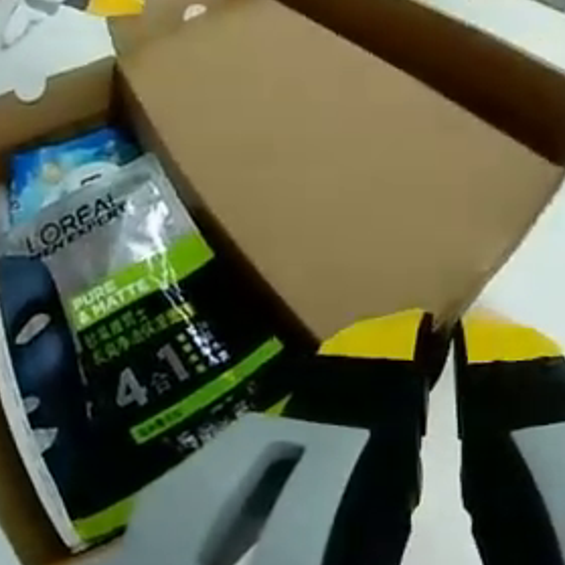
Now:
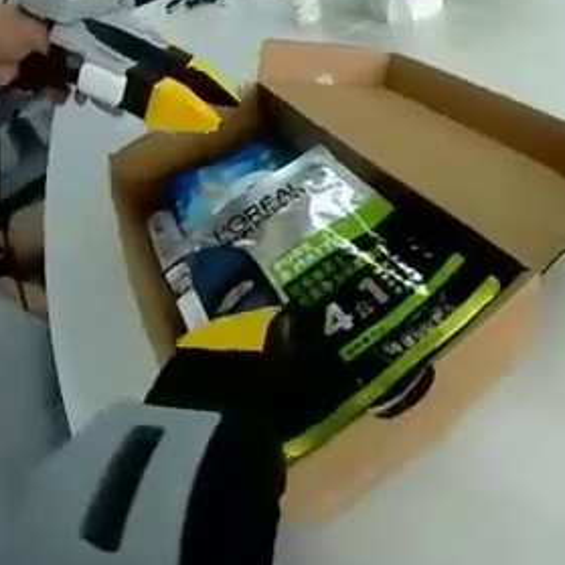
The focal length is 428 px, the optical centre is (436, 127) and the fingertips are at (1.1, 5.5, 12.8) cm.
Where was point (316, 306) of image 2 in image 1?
[110, 367]
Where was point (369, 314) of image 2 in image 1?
[166, 391]
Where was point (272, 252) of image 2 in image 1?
[74, 283]
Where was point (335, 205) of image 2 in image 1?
[145, 239]
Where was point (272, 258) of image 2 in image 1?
[73, 291]
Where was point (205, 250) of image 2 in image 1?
[14, 258]
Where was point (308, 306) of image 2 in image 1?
[102, 365]
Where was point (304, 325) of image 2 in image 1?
[97, 388]
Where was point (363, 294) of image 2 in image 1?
[161, 364]
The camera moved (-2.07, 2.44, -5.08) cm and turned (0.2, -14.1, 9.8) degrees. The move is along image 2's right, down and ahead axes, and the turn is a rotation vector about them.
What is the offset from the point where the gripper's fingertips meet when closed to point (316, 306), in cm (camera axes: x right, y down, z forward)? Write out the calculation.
Match in image 1: (110, 367)
Lens distortion: too large to triangulate
Estimated depth: about 18.1 cm
Right of the camera: about -5.6 cm
Down from the camera: about 8.3 cm
Offset = (right, down, depth) - fingertips = (-5.6, 8.3, 18.1) - (1.1, 5.5, 12.8) = (-6.7, 2.8, 5.3) cm
Is that point where the fingertips would close? no
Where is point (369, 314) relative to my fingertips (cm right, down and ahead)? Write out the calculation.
Match in image 1: (166, 391)
Lens distortion: too large to triangulate
Estimated depth: about 17.7 cm
Right of the camera: about -3.0 cm
Down from the camera: about 8.4 cm
Offset = (right, down, depth) - fingertips = (-3.0, 8.4, 17.7) - (1.1, 5.5, 12.8) = (-4.1, 2.9, 4.9) cm
Is that point where the fingertips would close? no
